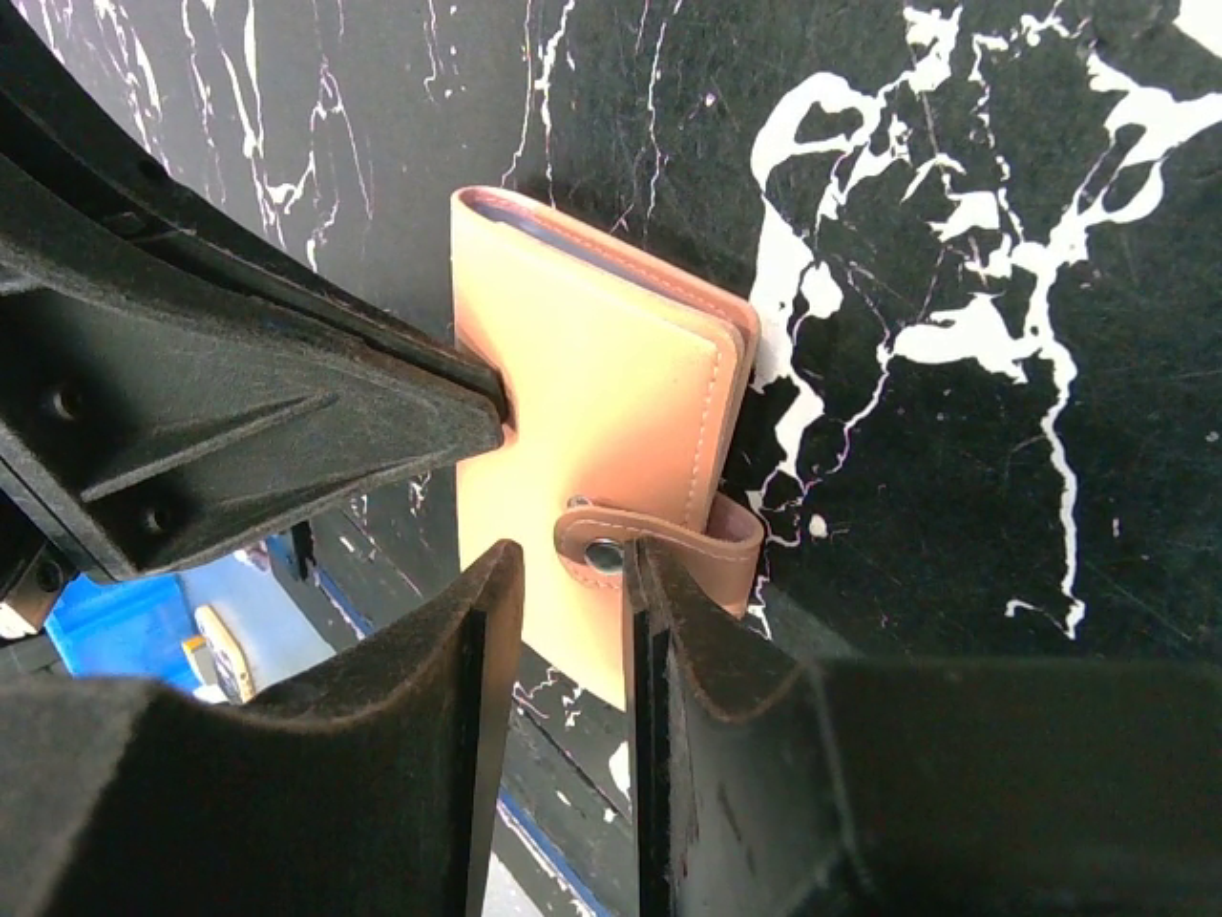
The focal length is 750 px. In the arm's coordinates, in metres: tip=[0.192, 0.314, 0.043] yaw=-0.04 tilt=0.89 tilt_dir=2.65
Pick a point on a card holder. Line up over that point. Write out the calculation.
Card holder: at (621, 354)
Going straight down, the gripper lands at: (592, 539)
Offset right in the image ≈ 0.003 m
Offset up in the image ≈ 0.039 m
Image right, in the arm's axes = (cos(yaw), sin(yaw)) = (cos(-0.04), sin(-0.04)) = (0.999, -0.040)
Image up, in the arm's axes = (-sin(yaw), cos(yaw)) = (0.040, 0.999)
Move = offset right * image right + offset up * image up = 0.003 * (0.999, -0.040) + 0.039 * (0.040, 0.999) = (0.005, 0.039) m
New position = tip + move = (0.192, 0.314) + (0.005, 0.039) = (0.197, 0.353) m
Length of the move = sqrt(0.005^2 + 0.039^2) = 0.039 m
Lined up before moving (within 0.02 m)? 0.039 >= 0.02, so no
